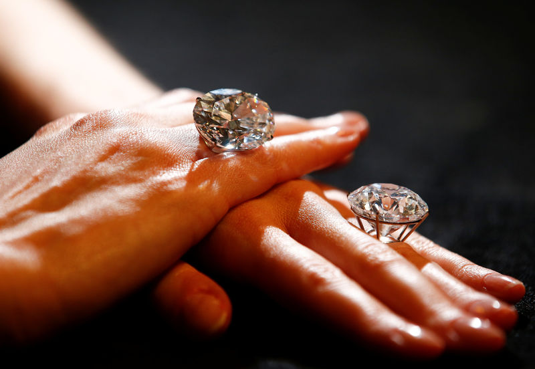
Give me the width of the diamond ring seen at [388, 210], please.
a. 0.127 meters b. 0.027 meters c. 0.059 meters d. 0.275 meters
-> b.
